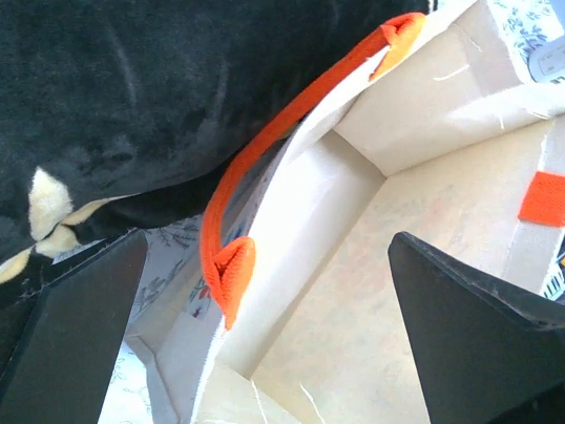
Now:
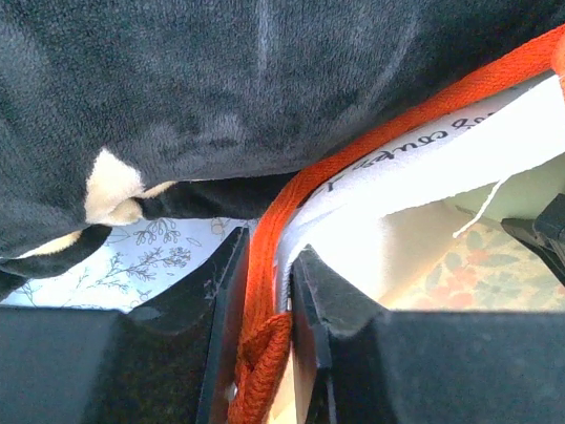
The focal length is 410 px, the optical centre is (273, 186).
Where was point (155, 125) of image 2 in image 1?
[72, 147]
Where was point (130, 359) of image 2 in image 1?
on the gripper
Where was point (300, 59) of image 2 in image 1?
[158, 92]
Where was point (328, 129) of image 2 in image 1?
[194, 139]
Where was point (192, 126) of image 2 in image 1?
[97, 146]
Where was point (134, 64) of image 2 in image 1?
[51, 108]
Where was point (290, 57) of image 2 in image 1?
[150, 92]
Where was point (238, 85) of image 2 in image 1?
[122, 114]
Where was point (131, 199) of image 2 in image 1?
[65, 226]
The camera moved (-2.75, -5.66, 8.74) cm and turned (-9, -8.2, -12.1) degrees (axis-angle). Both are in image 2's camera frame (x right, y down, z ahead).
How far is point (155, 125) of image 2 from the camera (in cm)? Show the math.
Same point in image 1: (72, 147)
Lens distortion: small
Corrected for the turn = (72, 147) rotated by (9, 8.2, 12.1) degrees = (153, 50)
Disparity in y = 50 - 125 = -75 px
Pixels from centre = 50 - 186 = -136 px
Depth = (focal length · move down - pixels from centre · move ahead) / disparity = (410 · (-5.66) - (-136) · 8.74) / (-75) = (-2320.6 - (-1188.64)) / (-75) = -1131.96 / (-75) = 15.1 cm
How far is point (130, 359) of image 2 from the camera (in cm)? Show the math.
Same point in image 1: it moves with the camera, so can't triangulate
Estimated depth ≈ 4.0 cm
